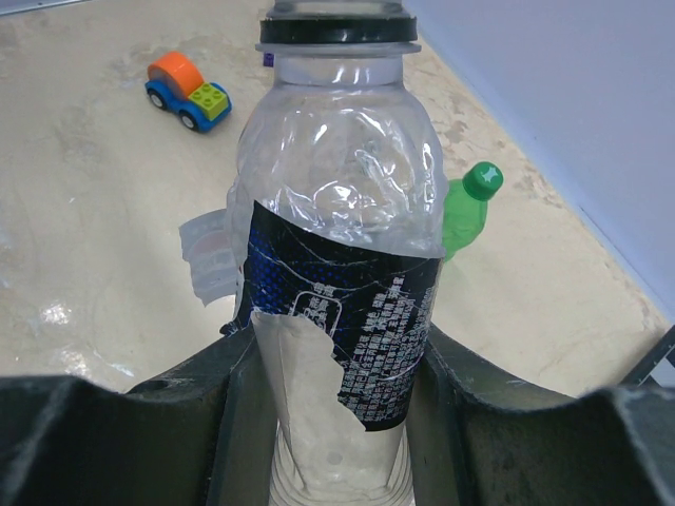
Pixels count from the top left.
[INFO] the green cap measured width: 3.2cm
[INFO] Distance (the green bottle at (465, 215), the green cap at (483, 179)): 4.3cm
